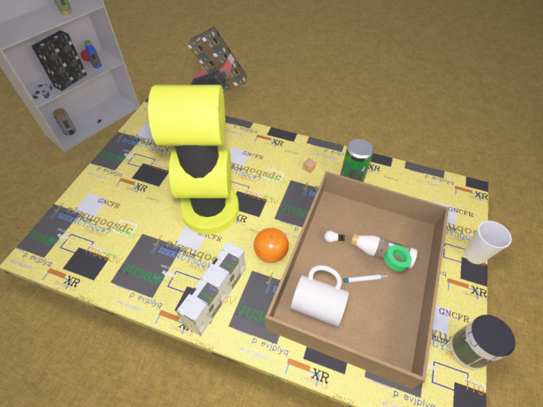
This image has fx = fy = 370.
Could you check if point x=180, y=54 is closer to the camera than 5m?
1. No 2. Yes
2
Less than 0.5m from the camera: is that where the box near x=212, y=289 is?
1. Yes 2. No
2
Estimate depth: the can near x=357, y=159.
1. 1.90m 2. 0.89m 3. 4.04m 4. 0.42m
2
